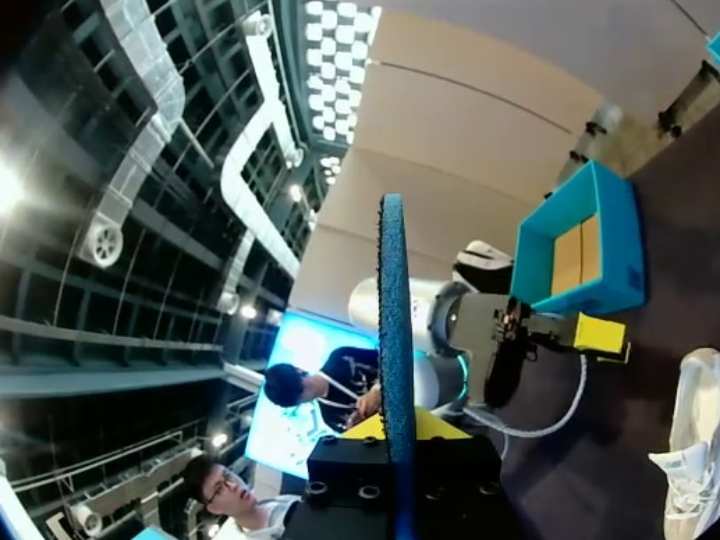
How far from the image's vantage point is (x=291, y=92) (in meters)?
5.293

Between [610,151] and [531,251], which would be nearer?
[531,251]

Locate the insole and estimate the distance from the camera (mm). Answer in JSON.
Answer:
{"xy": [394, 376], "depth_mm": 81}

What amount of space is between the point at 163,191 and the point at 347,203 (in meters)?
3.830

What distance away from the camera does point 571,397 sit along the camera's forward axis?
493mm

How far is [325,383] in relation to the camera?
123.5 centimetres

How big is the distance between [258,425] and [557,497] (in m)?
1.722

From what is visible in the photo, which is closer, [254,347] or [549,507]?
[549,507]

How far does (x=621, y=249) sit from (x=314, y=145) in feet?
22.331

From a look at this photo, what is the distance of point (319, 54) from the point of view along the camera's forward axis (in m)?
4.547

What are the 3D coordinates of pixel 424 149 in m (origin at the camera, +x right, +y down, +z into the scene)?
(0.496, -1.009, 2.251)

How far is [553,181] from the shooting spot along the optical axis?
211.3 cm

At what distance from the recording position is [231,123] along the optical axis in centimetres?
476.2

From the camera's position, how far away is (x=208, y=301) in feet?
19.398

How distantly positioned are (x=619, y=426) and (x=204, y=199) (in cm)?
637.9

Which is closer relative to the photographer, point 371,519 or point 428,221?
point 371,519

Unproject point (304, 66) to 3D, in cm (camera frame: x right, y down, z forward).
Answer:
(-127.5, -408.7, 478.6)

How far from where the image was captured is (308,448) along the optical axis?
5.214ft
